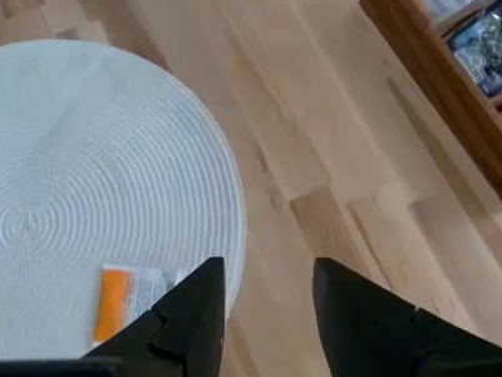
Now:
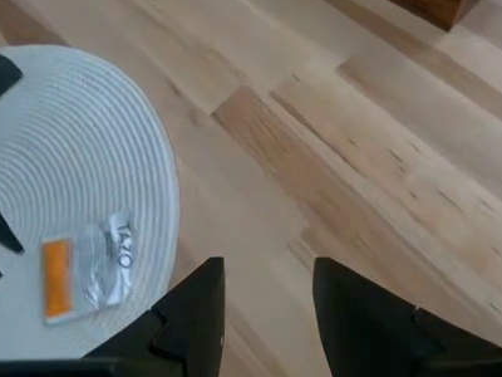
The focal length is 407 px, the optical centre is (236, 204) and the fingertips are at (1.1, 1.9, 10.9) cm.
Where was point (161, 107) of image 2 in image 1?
[245, 174]
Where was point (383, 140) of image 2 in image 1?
[429, 287]
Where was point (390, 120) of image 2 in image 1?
[439, 270]
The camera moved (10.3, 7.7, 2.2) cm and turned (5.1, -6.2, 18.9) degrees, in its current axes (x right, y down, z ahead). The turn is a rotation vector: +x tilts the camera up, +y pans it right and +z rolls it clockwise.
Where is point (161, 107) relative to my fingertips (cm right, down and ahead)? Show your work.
Same point in image 1: (245, 174)
Lens distortion: small
Corrected for the turn = (245, 174) rotated by (-5.1, 6.2, -18.9) degrees = (284, 201)
Shift in x = 284 - 161 = 123 px
Pixels from centre = 284 - 236 = 48 px
Depth = (focal length × move right - pixels from centre × move ahead) / shift = (407 × 10.3 - 48 × 2.2) / 123 = (4192.1 - 105.6) / 123 = 4086.5 / 123 = 33.2 cm
Right of the camera = (x - centre x) × depth / focal length = (161 - 236) × 33.2 / 407 = -6.1 cm
Down from the camera = (y - centre y) × depth / focal length = (107 - 204) × 33.2 / 407 = -7.9 cm
Offset = (right, down, depth) - fingertips = (-6.1, -7.9, 33.2) - (1.1, 1.9, 10.9) = (-7.2, -9.8, 22.3) cm
Between the fingers? no
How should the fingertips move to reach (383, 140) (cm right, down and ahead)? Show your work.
Same point in image 1: (429, 287)
Lens distortion: small
Corrected for the turn = (429, 287) rotated by (-5.1, 6.2, -18.9) degrees = (514, 251)
Shift in x = 514 - 383 = 131 px
Pixels from centre = 514 - 236 = 278 px
Depth = (focal length × move right - pixels from centre × move ahead) / shift = (407 × 10.3 - 278 × 2.2) / 131 = (4192.1 - 611.6) / 131 = 3580.5 / 131 = 27.3 cm
Right of the camera = (x - centre x) × depth / focal length = (383 - 236) × 27.3 / 407 = 9.9 cm
Down from the camera = (y - centre y) × depth / focal length = (140 - 204) × 27.3 / 407 = -4.3 cm
Offset = (right, down, depth) - fingertips = (9.9, -4.3, 27.3) - (1.1, 1.9, 10.9) = (8.8, -6.2, 16.4) cm
Between the fingers? no
